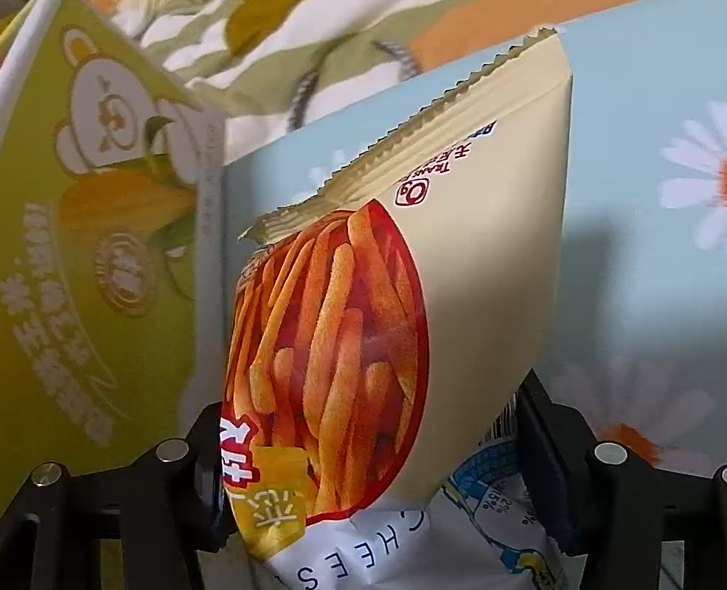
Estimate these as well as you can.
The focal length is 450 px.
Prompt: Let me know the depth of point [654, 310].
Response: around 4.3 in

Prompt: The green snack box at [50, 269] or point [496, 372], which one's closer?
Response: point [496, 372]

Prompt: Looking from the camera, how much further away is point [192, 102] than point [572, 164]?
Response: around 2.3 in

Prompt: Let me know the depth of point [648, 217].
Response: around 4.5 in

